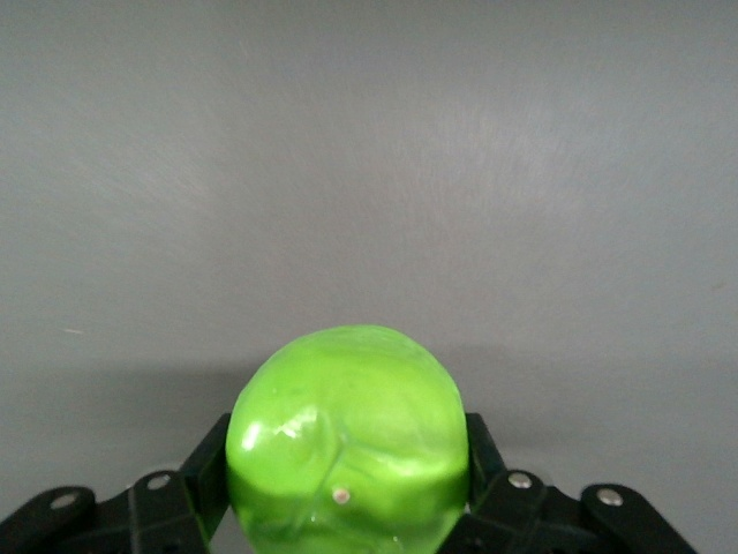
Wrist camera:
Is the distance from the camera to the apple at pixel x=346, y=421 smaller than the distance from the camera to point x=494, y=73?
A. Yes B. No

A.

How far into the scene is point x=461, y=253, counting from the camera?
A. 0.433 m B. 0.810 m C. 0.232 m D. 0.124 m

C.

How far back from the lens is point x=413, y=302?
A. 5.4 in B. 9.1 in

B.

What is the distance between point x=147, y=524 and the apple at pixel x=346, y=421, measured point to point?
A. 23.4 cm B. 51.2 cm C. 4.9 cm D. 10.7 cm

C.

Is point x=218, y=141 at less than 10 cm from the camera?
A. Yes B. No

B.

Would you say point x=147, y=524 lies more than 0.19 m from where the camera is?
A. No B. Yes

A.

